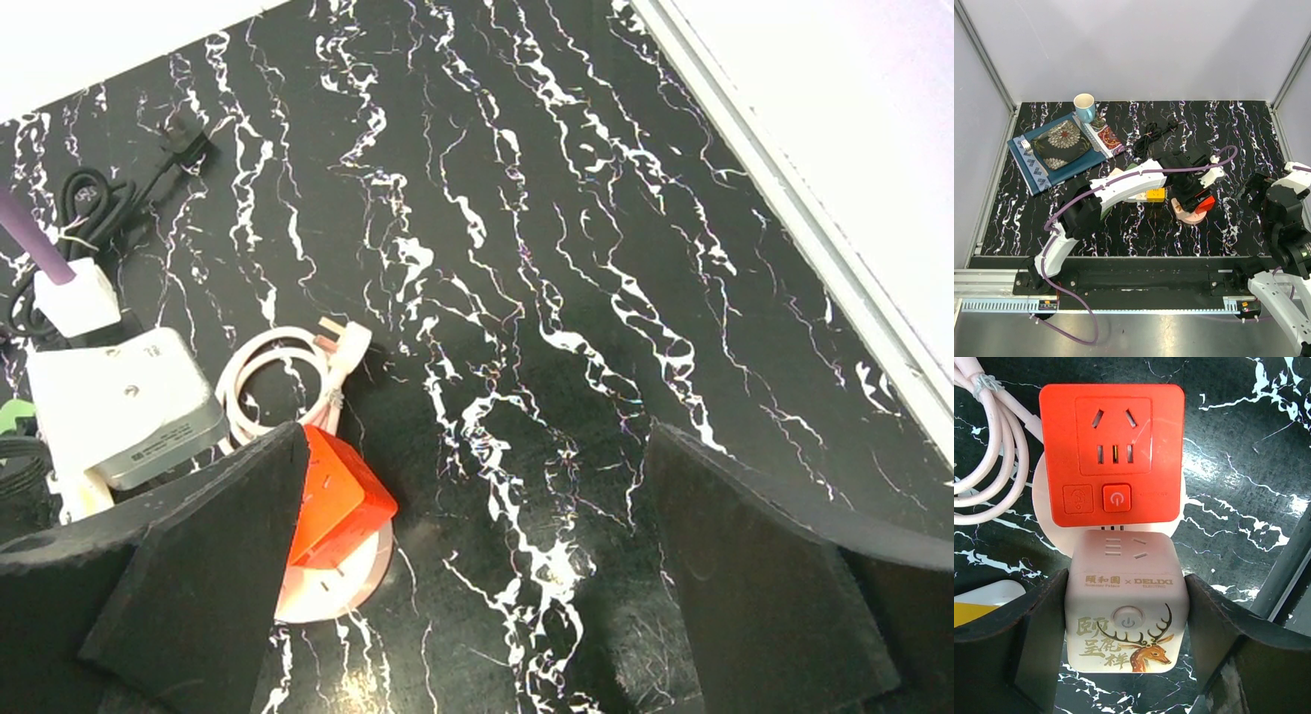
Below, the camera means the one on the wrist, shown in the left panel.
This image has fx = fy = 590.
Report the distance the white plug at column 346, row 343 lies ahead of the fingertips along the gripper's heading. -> ~19.9 centimetres
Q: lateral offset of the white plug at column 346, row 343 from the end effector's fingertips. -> Left by 9.5 centimetres
